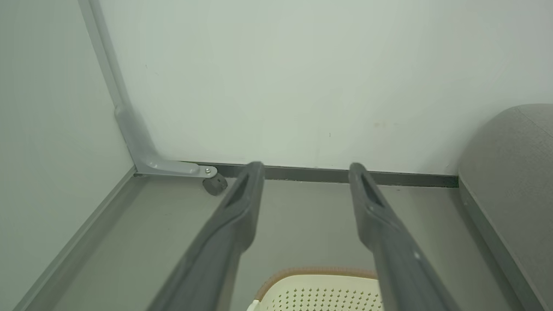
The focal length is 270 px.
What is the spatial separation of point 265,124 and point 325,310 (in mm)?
474

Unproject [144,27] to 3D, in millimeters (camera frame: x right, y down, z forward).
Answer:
(-290, -283, 617)

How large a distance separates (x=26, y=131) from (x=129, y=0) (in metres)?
0.33

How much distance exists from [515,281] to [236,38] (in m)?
0.80

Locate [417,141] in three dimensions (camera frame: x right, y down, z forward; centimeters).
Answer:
(40.7, -4.0, 73.3)

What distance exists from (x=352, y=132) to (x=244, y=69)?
0.33 metres

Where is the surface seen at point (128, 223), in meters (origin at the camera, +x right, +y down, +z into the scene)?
(-0.383, 0.179, 0.723)

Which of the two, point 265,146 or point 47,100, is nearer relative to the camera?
point 47,100

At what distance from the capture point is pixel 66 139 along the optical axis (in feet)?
1.85

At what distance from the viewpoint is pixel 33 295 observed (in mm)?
503

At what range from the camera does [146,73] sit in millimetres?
684

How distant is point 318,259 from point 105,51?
27.32 inches

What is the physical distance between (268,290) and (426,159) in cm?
61.9

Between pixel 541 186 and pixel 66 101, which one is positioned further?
pixel 66 101

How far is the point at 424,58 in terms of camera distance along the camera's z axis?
23.27 inches

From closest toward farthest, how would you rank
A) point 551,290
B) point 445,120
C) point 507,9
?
point 551,290 → point 507,9 → point 445,120

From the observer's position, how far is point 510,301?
20.85 inches

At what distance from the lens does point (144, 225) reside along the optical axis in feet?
2.36

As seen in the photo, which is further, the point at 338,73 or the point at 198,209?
the point at 198,209

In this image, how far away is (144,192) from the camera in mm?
815

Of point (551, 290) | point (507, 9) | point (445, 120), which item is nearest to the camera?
point (551, 290)

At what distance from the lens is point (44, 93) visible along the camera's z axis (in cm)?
50.6

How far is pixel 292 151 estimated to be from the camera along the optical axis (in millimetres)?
796
